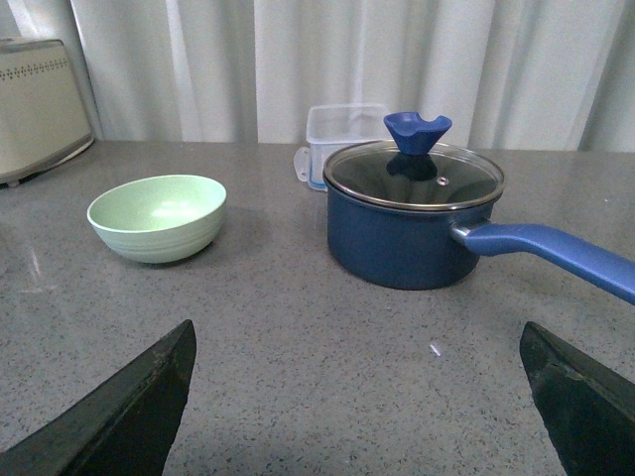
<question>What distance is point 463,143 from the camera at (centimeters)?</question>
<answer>around 72.9 centimeters</answer>
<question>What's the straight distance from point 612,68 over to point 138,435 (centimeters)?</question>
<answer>around 87.9 centimeters</answer>
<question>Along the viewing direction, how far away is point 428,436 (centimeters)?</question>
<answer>around 24.0 centimeters</answer>
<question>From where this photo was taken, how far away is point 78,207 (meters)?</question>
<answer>around 0.517 meters</answer>
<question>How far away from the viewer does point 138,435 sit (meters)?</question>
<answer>around 0.074 meters</answer>
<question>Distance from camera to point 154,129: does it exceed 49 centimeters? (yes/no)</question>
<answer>yes</answer>
